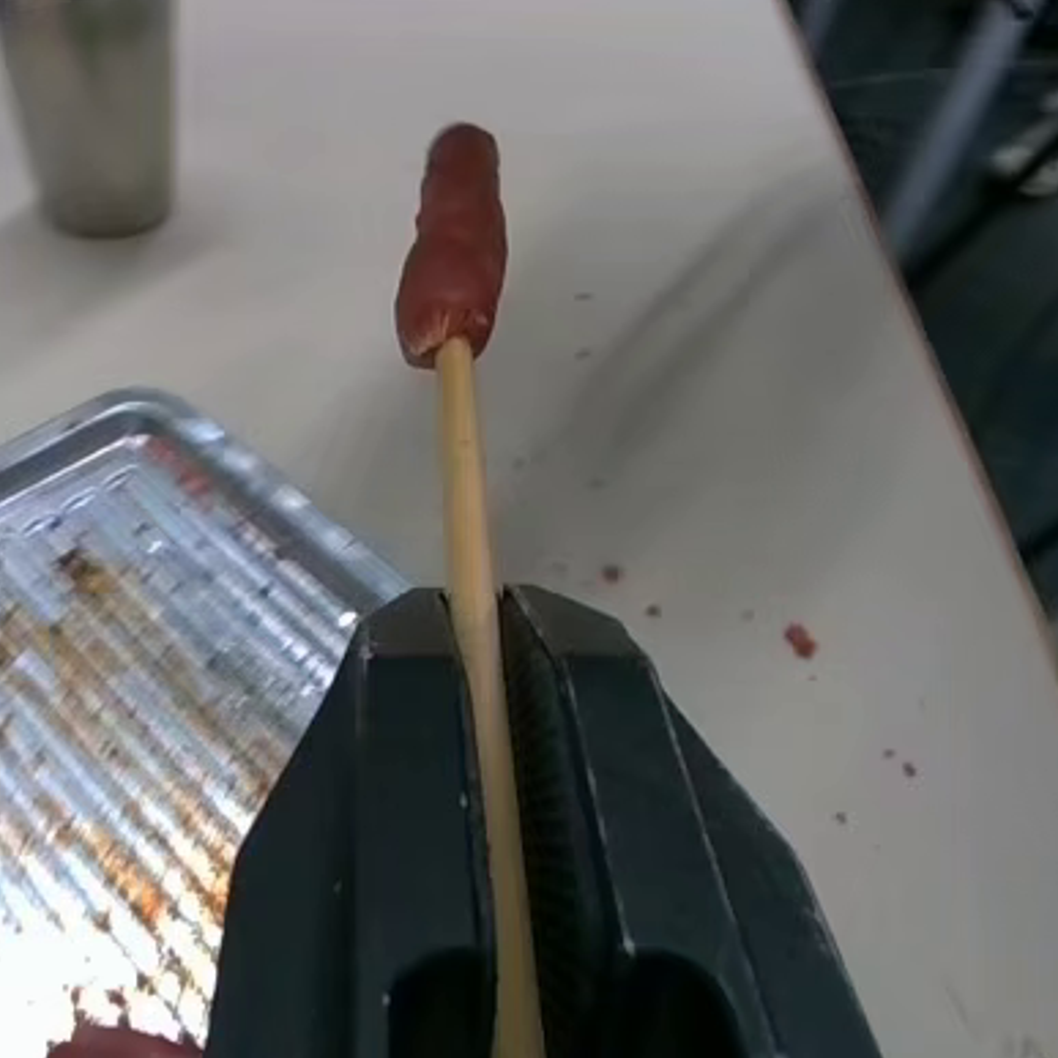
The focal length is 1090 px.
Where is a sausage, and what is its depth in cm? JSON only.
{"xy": [449, 282], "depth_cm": 14.2}
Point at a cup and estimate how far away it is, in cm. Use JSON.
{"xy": [86, 45], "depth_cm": 31.9}
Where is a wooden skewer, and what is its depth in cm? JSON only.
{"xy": [463, 487], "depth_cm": 11.1}
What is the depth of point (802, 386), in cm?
33.8
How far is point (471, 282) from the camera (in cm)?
14.2
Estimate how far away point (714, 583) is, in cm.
27.7
